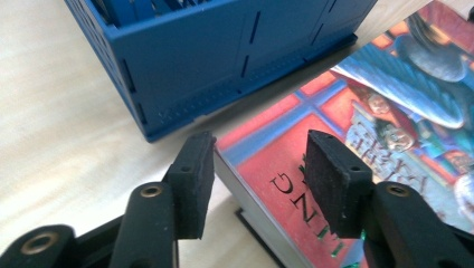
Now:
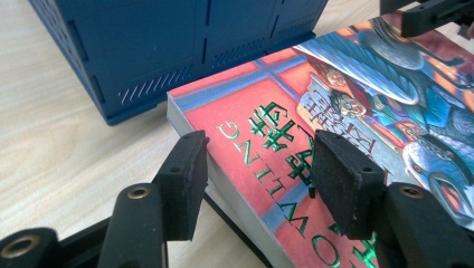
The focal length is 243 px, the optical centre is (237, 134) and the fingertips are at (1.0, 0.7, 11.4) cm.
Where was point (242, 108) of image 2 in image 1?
[291, 155]
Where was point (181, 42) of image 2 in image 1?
[223, 62]
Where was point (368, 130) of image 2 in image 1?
[417, 165]
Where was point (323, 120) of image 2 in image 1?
[371, 158]
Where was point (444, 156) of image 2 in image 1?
out of view
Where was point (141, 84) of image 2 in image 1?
[181, 103]
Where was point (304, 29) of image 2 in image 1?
[347, 32]
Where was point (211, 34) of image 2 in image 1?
[254, 50]
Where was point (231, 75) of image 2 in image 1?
[275, 114]
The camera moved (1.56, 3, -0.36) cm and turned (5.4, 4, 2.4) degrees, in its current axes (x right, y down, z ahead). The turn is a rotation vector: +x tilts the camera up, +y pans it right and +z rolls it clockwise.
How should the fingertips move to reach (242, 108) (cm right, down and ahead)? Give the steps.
In image 1: (291, 155)
Lens distortion: small
With the camera's turn undone = (291, 155) rotated by (-5.4, -4, -2.4) degrees = (275, 176)
Shift in y = 176 - 108 = 68 px
Pixels from centre = 176 - 134 = 42 px
Depth = (focal length * move down - pixels from centre * move ahead) / shift = (243 * 3 - 42 * (-0.36)) / 68 = (729 - (-15.12)) / 68 = 744.12 / 68 = 10.9 cm
Right of the camera = (x - centre x) * depth / focal length = (242 - 237) * 10.9 / 243 = 0.2 cm
Down from the camera = (y - centre y) * depth / focal length = (108 - 134) * 10.9 / 243 = -1.2 cm
From the fingertips = (right, down, depth) - fingertips = (0.2, -1.2, 10.9) - (1.0, 0.7, 11.4) = (-0.8, -1.9, -0.5) cm
Would the fingertips close on that exact spot? no
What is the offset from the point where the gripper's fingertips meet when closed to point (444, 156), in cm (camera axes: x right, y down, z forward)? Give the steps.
In image 1: out of view, so can't triangulate
Depth ≈ 13.0 cm
Right of the camera = (x - centre x) * depth / focal length = (444 - 237) * 13.0 / 243 = 11.1 cm
Down from the camera = (y - centre y) * depth / focal length = (156 - 134) * 13.0 / 243 = 1.2 cm
From the fingertips = (right, down, depth) - fingertips = (11.1, 1.2, 13.0) - (1.0, 0.7, 11.4) = (10.1, 0.5, 1.6) cm
Would the fingertips close on that exact spot? no
